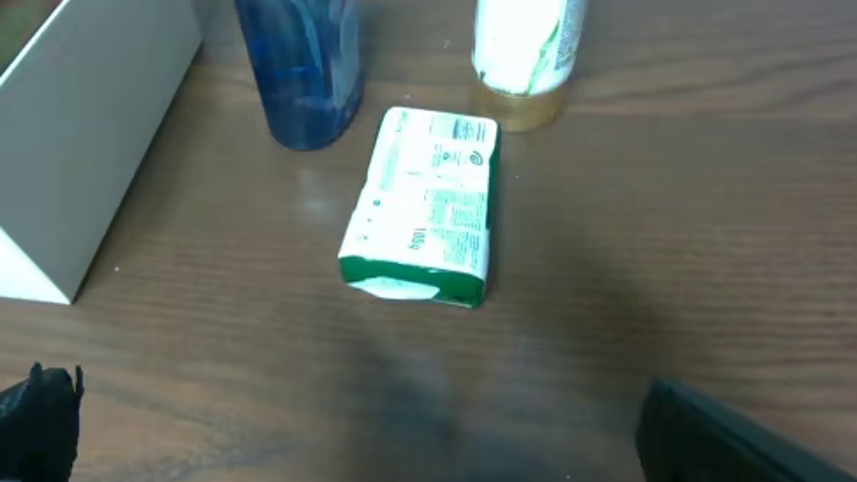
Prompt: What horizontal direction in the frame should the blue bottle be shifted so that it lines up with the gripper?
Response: Right

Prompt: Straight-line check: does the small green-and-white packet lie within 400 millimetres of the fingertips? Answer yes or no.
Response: Yes

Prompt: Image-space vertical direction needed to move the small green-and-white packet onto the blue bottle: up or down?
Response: Up

